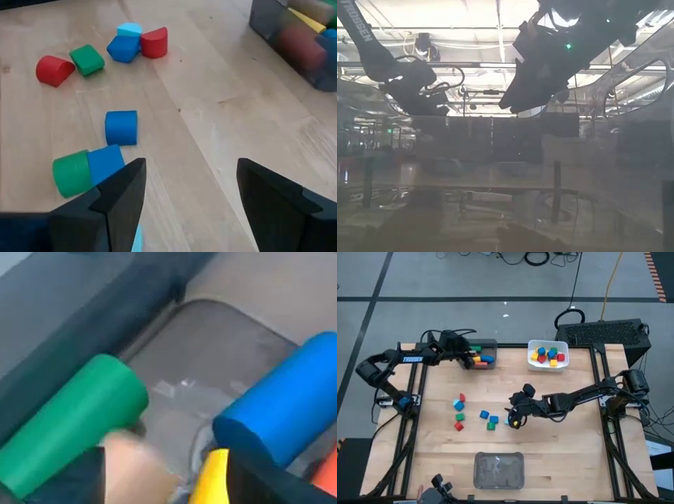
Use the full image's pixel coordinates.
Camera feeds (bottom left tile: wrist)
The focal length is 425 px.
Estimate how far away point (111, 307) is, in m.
0.189
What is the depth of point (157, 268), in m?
0.201
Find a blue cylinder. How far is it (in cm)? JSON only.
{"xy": [291, 401], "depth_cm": 15.1}
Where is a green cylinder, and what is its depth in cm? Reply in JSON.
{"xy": [67, 426], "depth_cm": 14.8}
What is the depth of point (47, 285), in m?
0.144
